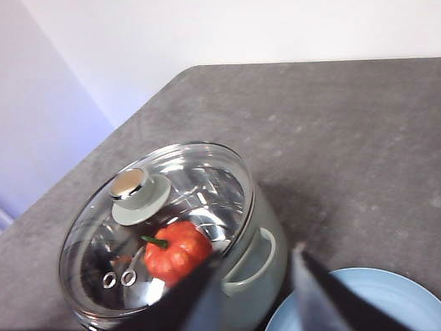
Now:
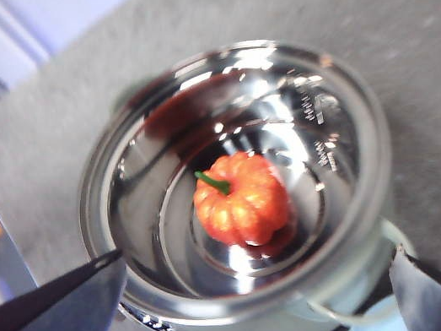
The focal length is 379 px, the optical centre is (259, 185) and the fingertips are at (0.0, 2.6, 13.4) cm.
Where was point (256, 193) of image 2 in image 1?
[185, 241]
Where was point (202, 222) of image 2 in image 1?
[151, 270]
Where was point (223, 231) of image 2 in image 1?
[165, 272]
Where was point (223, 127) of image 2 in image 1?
[163, 217]
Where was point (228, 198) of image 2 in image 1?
[167, 250]
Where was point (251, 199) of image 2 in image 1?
[182, 246]
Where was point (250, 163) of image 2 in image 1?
[180, 225]
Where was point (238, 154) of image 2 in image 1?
[172, 224]
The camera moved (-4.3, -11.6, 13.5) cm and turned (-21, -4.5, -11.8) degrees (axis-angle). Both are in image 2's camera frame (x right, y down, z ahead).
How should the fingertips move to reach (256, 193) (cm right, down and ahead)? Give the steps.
Same point in image 1: (185, 241)
Lens distortion: small
Corrected for the turn = (185, 241) rotated by (21, 4.5, 11.8) degrees = (219, 88)
Parallax in y = 88 - 193 = -105 px
Pixels from centre = 88 - 185 = -97 px
Depth = (focal length · move down - pixels from centre · move ahead) / parallax = (379 · (-11.6) - (-97) · 13.5) / (-105) = (-4396.4 - (-1309.5)) / (-105) = -3086.9 / (-105) = 29.4 cm
Right of the camera = (x - centre x) · depth / focal length = (256 - 259) · 29.4 / 379 = -0.2 cm
Down from the camera = (y - centre y) · depth / focal length = (193 - 185) · 29.4 / 379 = 0.6 cm
Offset = (right, down, depth) - fingertips = (-0.2, 0.6, 29.4) - (0.0, 2.6, 13.4) = (-0.2, -2.0, 16.0) cm
Would closing now pinch that exact spot? no
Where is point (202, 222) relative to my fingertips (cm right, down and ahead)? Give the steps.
Same point in image 1: (151, 270)
Lens distortion: small
Corrected for the turn = (151, 270) rotated by (21, 4.5, 11.8) degrees = (183, 110)
Parallax in y = 110 - 222 = -112 px
Pixels from centre = 110 - 185 = -75 px
Depth = (focal length · move down - pixels from centre · move ahead) / parallax = (379 · (-11.6) - (-75) · 13.5) / (-112) = (-4396.4 - (-1012.5)) / (-112) = -3383.9 / (-112) = 30.2 cm
Right of the camera = (x - centre x) · depth / focal length = (202 - 259) · 30.2 / 379 = -4.5 cm
Down from the camera = (y - centre y) · depth / focal length = (222 - 185) · 30.2 / 379 = 2.9 cm
Offset = (right, down, depth) - fingertips = (-4.5, 2.9, 30.2) - (0.0, 2.6, 13.4) = (-4.5, 0.3, 16.8) cm
Would closing now pinch that exact spot? no
